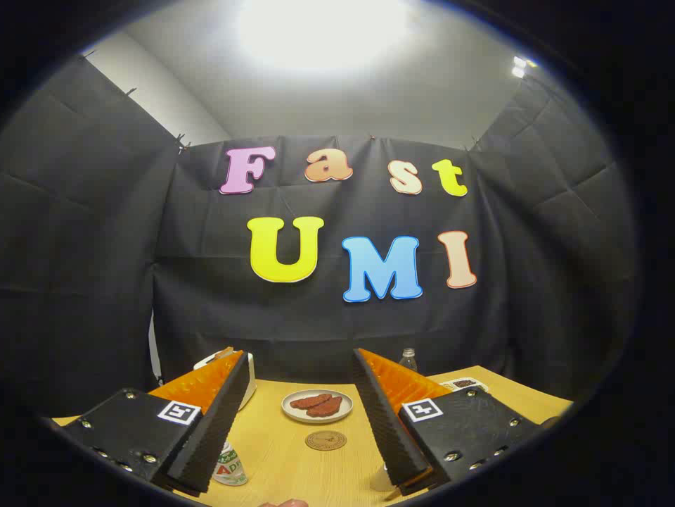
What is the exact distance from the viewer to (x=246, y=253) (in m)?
0.893

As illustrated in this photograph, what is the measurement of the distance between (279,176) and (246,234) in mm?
366

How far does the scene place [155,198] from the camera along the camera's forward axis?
33.20 inches

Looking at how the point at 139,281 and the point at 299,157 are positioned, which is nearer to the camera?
the point at 139,281

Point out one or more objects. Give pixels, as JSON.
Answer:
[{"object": "bottle", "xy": [230, 468]}, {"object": "desk", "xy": [283, 451]}]

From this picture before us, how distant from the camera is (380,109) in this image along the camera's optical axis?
1.809 meters

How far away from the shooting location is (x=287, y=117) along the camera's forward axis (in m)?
1.950

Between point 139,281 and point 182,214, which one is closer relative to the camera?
point 139,281

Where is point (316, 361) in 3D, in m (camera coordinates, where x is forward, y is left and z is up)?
(0.796, 0.070, -0.487)

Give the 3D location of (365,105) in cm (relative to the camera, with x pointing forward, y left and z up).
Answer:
(177.9, -35.8, 167.3)

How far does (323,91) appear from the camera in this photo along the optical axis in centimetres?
162.7

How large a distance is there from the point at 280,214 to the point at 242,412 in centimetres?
88.8

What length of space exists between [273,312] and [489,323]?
3.269 ft

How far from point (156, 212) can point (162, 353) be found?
0.829 metres

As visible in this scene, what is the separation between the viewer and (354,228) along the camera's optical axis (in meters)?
0.956

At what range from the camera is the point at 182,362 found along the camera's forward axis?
0.740 metres

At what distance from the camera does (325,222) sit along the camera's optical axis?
0.961 metres
